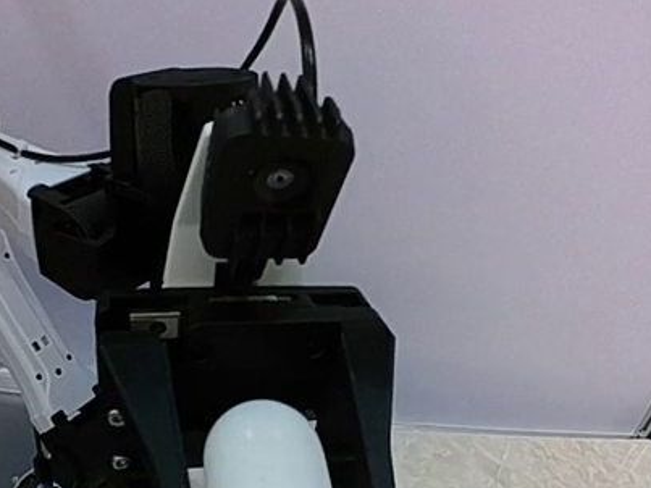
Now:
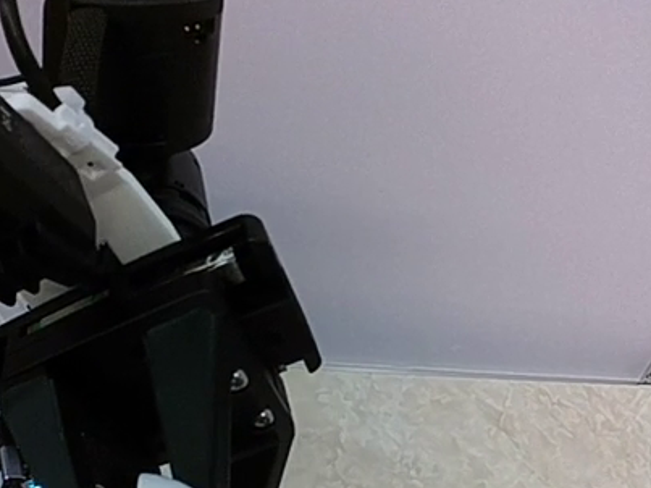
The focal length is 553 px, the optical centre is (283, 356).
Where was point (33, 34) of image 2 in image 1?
[75, 102]
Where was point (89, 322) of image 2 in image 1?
moved
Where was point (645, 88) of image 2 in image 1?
[635, 161]
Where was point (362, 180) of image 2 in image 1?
[373, 249]
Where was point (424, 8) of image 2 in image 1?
[432, 92]
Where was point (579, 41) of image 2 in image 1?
[573, 120]
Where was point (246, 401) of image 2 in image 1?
moved
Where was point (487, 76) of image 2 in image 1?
[489, 154]
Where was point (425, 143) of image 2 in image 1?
[431, 215]
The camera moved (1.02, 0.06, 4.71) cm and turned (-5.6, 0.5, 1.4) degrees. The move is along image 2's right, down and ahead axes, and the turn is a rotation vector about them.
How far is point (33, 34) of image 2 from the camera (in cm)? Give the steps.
In image 1: (75, 102)
Lens distortion: too large to triangulate
Depth by eye: about 42.0 cm
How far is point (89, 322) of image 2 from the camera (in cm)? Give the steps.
In image 1: it moved, so can't triangulate
Depth by eye: about 14.4 cm
